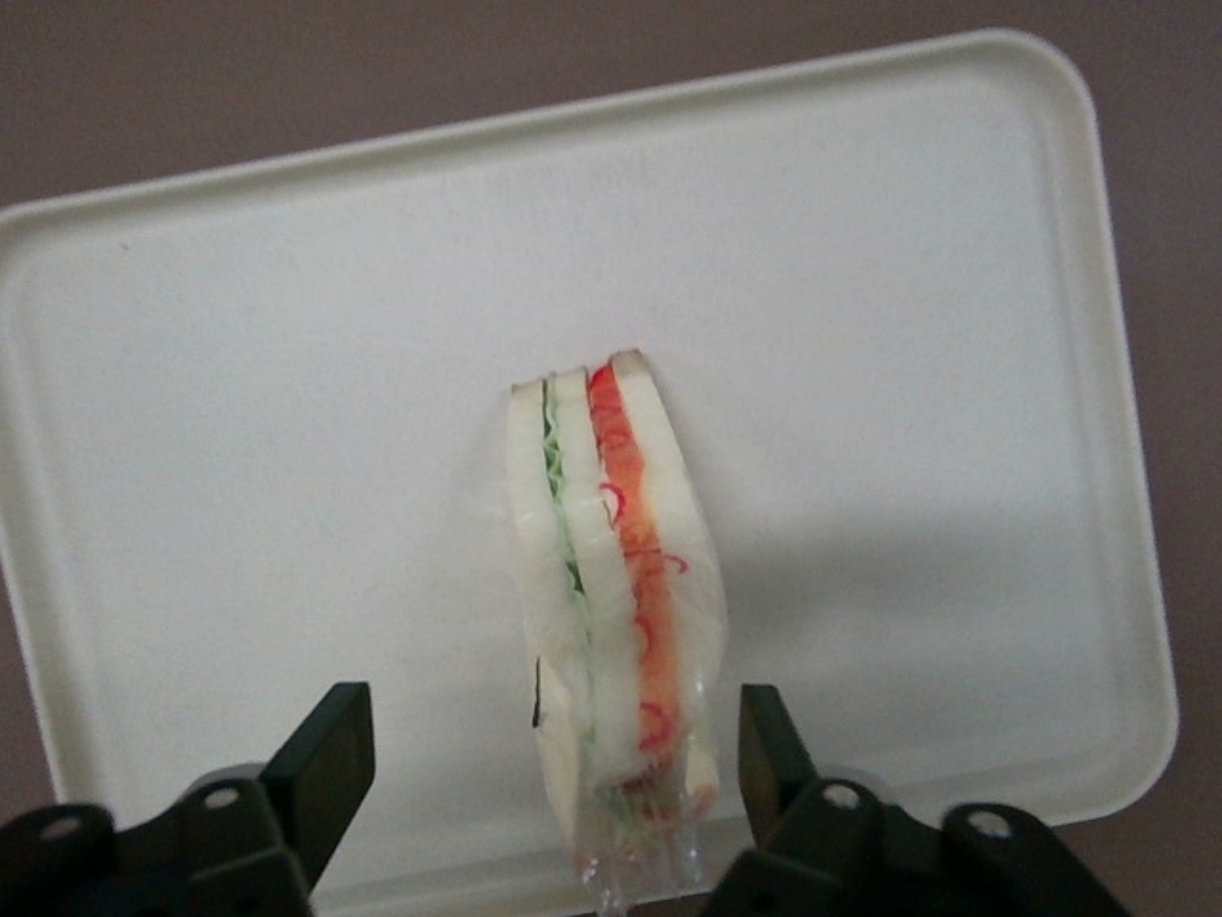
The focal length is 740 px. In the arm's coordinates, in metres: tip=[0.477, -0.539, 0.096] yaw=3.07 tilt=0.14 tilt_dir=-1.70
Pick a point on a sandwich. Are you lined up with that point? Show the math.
Sandwich: pixel (615, 612)
Where the gripper would land: (567, 670)
Offset right in the picture: about 0.012 m
Offset up in the picture: about 0.015 m
Picture right, in the arm's axes = (cos(yaw), sin(yaw)) = (cos(3.07), sin(3.07)) = (-0.997, 0.072)
Picture up, in the arm's axes = (-sin(yaw), cos(yaw)) = (-0.072, -0.997)
Move = offset right * picture right + offset up * picture up = 0.012 * (-0.997, 0.072) + 0.015 * (-0.072, -0.997) = (-0.013, -0.014) m
Target = tip + move = (0.477, -0.539) + (-0.013, -0.014) = (0.464, -0.553) m
Length of the move = sqrt((-0.013)^2 + (-0.014)^2) = 0.019 m
Lined up (within 0.02 m)? 0.019 < 0.02, so yes
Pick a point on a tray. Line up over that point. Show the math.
Tray: pixel (287, 383)
Where the gripper would land: (567, 670)
Offset right in the picture: about -0.099 m
Offset up in the picture: about 0.080 m
Picture right, in the arm's axes = (cos(yaw), sin(yaw)) = (cos(3.07), sin(3.07)) = (-0.997, 0.072)
Picture up, in the arm's axes = (-sin(yaw), cos(yaw)) = (-0.072, -0.997)
Move = offset right * picture right + offset up * picture up = -0.099 * (-0.997, 0.072) + 0.080 * (-0.072, -0.997) = (0.093, -0.087) m
Target = tip + move = (0.477, -0.539) + (0.093, -0.087) = (0.570, -0.626) m
Length of the move = sqrt(0.093^2 + (-0.087)^2) = 0.127 m
Lined up already (within 0.02 m)? 0.127 >= 0.02, so no
